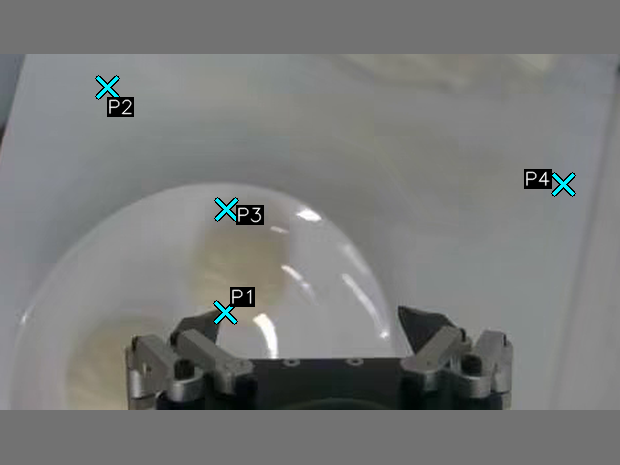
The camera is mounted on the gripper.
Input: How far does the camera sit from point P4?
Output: Roughly 510 millimeters.
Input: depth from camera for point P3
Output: Looks like 375 millimeters.
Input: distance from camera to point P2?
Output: 345 millimeters.
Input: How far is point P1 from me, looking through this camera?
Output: Approximately 384 millimeters.
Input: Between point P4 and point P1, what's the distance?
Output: Looks like 409 millimeters.
